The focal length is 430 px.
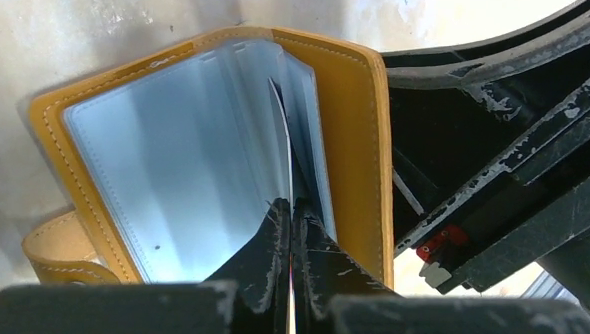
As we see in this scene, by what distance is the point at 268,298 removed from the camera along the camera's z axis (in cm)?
7.2

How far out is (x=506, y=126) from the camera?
117 millimetres

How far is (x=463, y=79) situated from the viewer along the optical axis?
11.5 cm

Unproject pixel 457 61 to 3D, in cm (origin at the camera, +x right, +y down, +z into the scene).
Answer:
(5.7, -3.7, 15.1)

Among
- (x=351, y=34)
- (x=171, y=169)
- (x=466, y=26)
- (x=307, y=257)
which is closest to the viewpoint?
(x=307, y=257)

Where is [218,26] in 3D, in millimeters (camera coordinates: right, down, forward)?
(-29, -53, 161)

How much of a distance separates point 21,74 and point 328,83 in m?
0.091

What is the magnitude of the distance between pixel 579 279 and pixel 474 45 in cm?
8.2

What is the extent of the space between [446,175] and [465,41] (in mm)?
168

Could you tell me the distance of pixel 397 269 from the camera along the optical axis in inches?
11.88

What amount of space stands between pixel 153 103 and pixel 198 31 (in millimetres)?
31

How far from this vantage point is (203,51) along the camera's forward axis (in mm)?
161

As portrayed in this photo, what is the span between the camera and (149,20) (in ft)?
0.476

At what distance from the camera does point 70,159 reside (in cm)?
14.0

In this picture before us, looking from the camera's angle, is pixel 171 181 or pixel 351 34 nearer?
pixel 171 181

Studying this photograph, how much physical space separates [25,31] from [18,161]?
40 mm

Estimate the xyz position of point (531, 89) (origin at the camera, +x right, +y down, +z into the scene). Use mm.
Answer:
(61, -20, 111)

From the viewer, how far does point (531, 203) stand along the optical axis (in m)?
0.121

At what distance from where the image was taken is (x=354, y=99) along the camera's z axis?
0.120 meters

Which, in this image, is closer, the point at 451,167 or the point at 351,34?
the point at 451,167

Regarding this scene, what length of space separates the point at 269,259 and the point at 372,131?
0.046 meters

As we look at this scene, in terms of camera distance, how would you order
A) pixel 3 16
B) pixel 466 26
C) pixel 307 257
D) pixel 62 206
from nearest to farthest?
pixel 307 257
pixel 3 16
pixel 62 206
pixel 466 26

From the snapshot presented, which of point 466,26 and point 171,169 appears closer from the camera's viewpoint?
point 171,169
